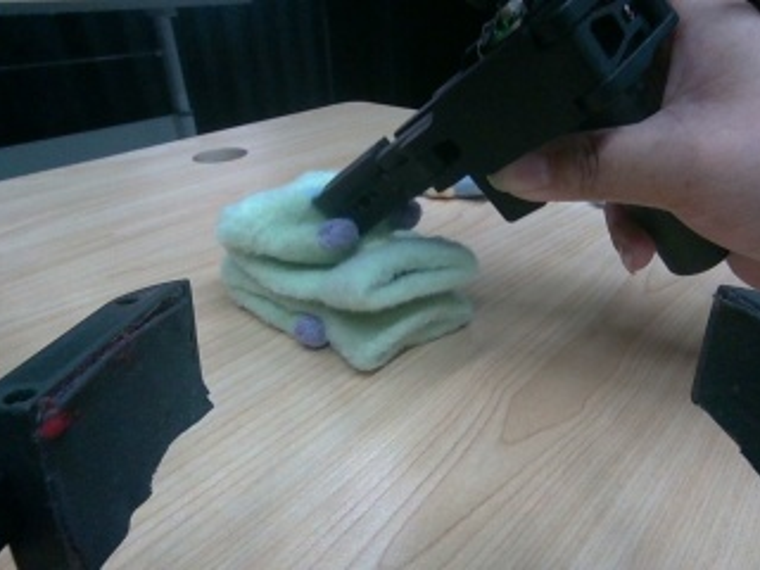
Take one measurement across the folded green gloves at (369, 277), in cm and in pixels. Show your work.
Actual size ≈ 11.7 cm
Edges: (223, 214), (469, 321)
Size in pixels = √((469 − 223)² + (321 − 214)²) = 268 px
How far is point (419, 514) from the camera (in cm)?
15.1
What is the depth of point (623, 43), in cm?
13.3
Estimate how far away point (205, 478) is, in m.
0.163
